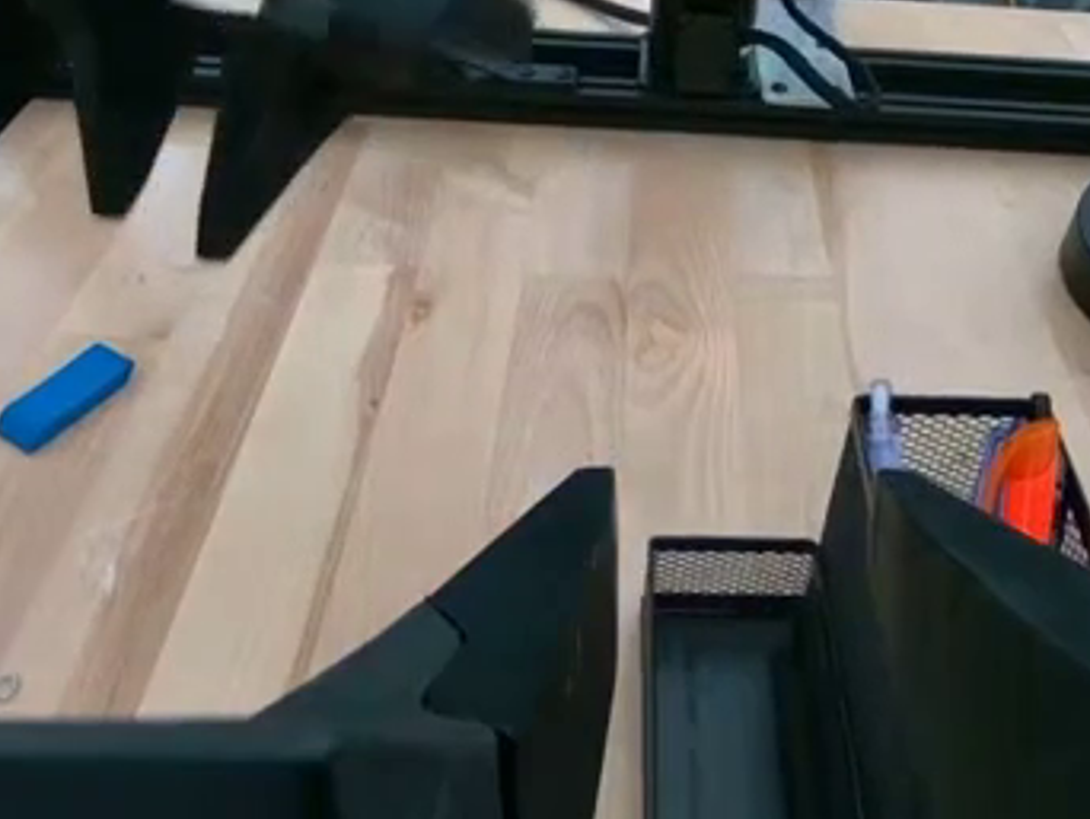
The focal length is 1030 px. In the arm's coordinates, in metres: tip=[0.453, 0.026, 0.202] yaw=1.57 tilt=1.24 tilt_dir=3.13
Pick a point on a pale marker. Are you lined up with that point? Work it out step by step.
Pale marker: pixel (881, 431)
Going straight down, the gripper lands: below the image
Offset right in the image ≈ 0.055 m
Offset up in the image ≈ 0.117 m
Image right, in the arm's axes = (cos(yaw), sin(yaw)) = (cos(1.57), sin(1.57)) = (0.001, 1.000)
Image up, in the arm's axes = (-sin(yaw), cos(yaw)) = (-1.000, 0.001)
Move = offset right × image right + offset up × image up = 0.055 × (0.001, 1.000) + 0.117 × (-1.000, 0.001) = (-0.117, 0.055) m
Goal = tip + move = (0.453, 0.026) + (-0.117, 0.055) = (0.336, 0.081) m
Distance to move = √((-0.117)² + 0.055²) = 0.129 m
Lined up (within 0.02 m)? 0.129 ≥ 0.02, so no
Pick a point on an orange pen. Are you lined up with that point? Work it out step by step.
Orange pen: pixel (1027, 463)
Going straight down, the gripper lands: below the image
Offset right in the image ≈ 0.084 m
Offset up in the image ≈ 0.096 m
Image right, in the arm's axes = (cos(yaw), sin(yaw)) = (cos(1.57), sin(1.57)) = (0.001, 1.000)
Image up, in the arm's axes = (-sin(yaw), cos(yaw)) = (-1.000, 0.001)
Move = offset right × image right + offset up × image up = 0.084 × (0.001, 1.000) + 0.096 × (-1.000, 0.001) = (-0.096, 0.084) m
Goal = tip + move = (0.453, 0.026) + (-0.096, 0.084) = (0.357, 0.110) m
Distance to move = √((-0.096)² + 0.084²) = 0.128 m
Lined up (within 0.02 m)? 0.128 ≥ 0.02, so no
